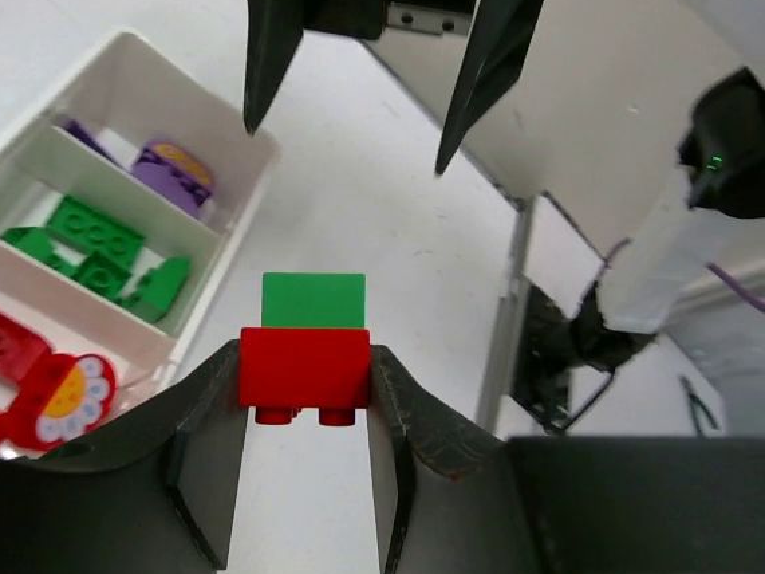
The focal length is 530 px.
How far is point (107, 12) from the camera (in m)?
0.471
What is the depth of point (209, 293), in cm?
32.6
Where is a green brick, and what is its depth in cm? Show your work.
Position in the image: (311, 301)
Endpoints: (313, 328), (314, 274)
Apparent size = √((314 − 313)² + (328 − 274)²) = 54 px
Actual size ≈ 1.4 cm
Depth = focal length × actual size / apparent size = 530 × 1.4 / 54 = 13.7 cm
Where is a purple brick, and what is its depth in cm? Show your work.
Position in the image: (165, 166)
Endpoints: (141, 151), (208, 196)
Apparent size = √((208 − 141)² + (196 − 151)²) = 81 px
Actual size ≈ 6.0 cm
Depth = focal length × actual size / apparent size = 530 × 6.0 / 81 = 39.3 cm
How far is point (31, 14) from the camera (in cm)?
42.4
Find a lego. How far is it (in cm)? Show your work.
Position in the image: (296, 370)
Endpoints: (304, 406), (305, 328)
Apparent size = √((305 − 304)² + (406 − 328)²) = 78 px
Actual size ≈ 1.9 cm
Depth = focal length × actual size / apparent size = 530 × 1.9 / 78 = 12.9 cm
